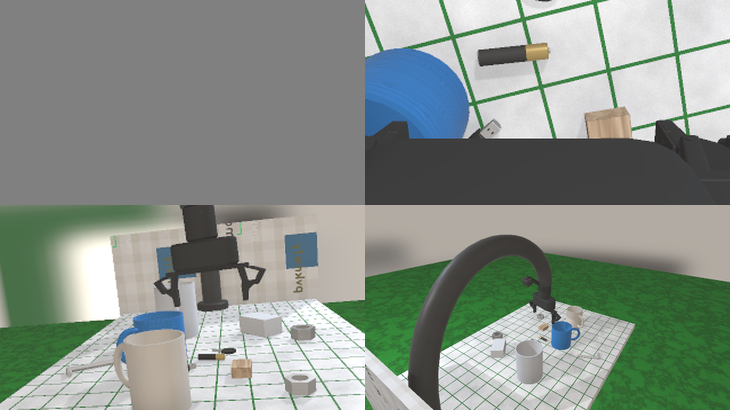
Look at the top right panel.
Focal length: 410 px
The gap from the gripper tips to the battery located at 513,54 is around 8.9 cm.
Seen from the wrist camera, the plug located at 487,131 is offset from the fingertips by 3.4 cm left.
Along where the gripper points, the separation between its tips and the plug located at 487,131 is 8.6 cm.
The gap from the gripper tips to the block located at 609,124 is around 10.1 cm.
